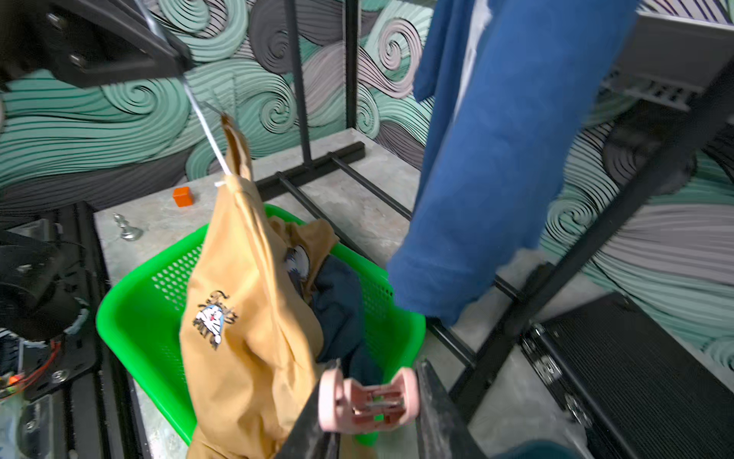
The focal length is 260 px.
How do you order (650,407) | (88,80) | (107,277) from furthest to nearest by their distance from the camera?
(107,277) > (650,407) > (88,80)

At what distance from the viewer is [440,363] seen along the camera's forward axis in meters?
0.401

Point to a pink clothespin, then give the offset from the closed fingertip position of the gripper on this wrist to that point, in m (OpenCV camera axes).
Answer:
[367,401], offset (-0.003, 0.000, -0.014)

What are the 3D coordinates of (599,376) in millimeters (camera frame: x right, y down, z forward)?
(309, 192, 353)

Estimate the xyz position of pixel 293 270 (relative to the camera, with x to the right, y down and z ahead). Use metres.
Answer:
(-0.114, 0.058, 0.365)

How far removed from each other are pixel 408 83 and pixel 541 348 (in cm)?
65.1

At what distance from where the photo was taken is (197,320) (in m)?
0.245

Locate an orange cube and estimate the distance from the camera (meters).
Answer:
(182, 196), 0.576 meters

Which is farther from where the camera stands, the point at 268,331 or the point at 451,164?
the point at 268,331

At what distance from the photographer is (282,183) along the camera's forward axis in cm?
63.3

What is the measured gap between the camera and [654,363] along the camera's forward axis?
0.375 m

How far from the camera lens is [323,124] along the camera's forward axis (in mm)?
858

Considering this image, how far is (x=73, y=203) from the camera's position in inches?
21.91

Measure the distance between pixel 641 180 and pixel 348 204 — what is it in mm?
515

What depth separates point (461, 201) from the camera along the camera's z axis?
0.123 metres

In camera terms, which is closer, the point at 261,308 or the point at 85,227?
the point at 261,308

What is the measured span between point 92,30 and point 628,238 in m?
0.732

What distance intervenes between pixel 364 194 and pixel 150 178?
1.716ft

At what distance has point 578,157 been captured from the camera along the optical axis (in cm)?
48.9
